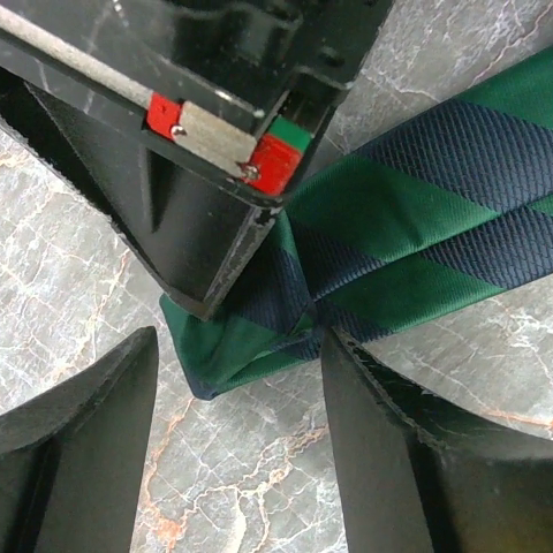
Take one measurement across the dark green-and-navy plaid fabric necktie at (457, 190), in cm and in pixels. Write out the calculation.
Actual size ≈ 5.0 cm
Endpoints: (427, 112), (496, 292)
Apparent size = √((496 − 427)² + (292 − 112)²) = 193 px
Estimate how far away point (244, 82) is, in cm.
5.3
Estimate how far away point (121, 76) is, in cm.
6.0
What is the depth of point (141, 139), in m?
0.065
